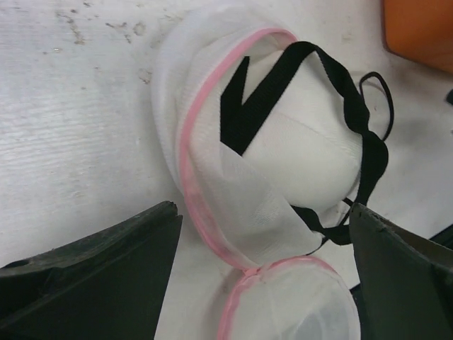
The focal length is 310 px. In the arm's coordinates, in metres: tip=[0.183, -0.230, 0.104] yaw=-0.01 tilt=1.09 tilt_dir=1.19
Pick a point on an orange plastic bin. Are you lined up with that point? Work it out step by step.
Orange plastic bin: pixel (438, 35)
Where the gripper would land if lowered vertically: (226, 206)
Offset right in the image ~ 0.203 m
Offset up in the image ~ 0.161 m
Image right, in the arm's axes = (cos(yaw), sin(yaw)) = (cos(-0.01), sin(-0.01)) = (1.000, -0.010)
Image up, in the arm's axes = (-sin(yaw), cos(yaw)) = (0.010, 1.000)
Move = offset right * image right + offset up * image up = 0.203 * (1.000, -0.010) + 0.161 * (0.010, 1.000) = (0.205, 0.159) m
Target = tip + move = (0.183, -0.230) + (0.205, 0.159) = (0.388, -0.071) m
Length of the move = sqrt(0.205**2 + 0.159**2) = 0.259 m
Lined up (within 0.02 m)? 0.259 >= 0.02, so no
